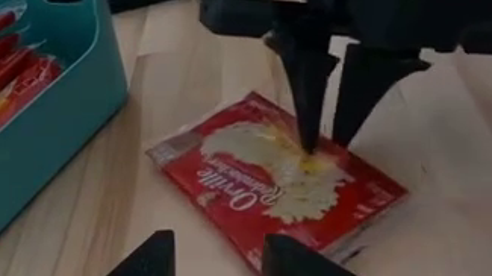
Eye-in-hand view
Judging by the photo, is the red popcorn bag located at (264, 188) left of the gripper fingertips or right of them?
Answer: right
Is 0.3 metres forward too far, in the sense that the gripper's fingertips would go past the red popcorn bag located at (264, 188)? Answer yes or no.
Answer: yes
